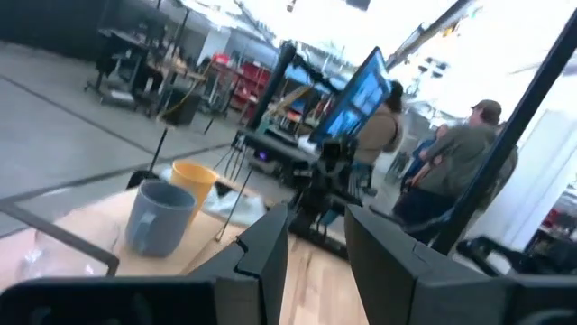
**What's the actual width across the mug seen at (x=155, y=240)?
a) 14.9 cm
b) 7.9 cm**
b

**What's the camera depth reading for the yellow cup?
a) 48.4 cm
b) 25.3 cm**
a

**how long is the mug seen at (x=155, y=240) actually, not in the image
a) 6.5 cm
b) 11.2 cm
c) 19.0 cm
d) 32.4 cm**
b

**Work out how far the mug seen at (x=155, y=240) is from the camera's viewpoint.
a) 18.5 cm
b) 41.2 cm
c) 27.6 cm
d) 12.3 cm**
b

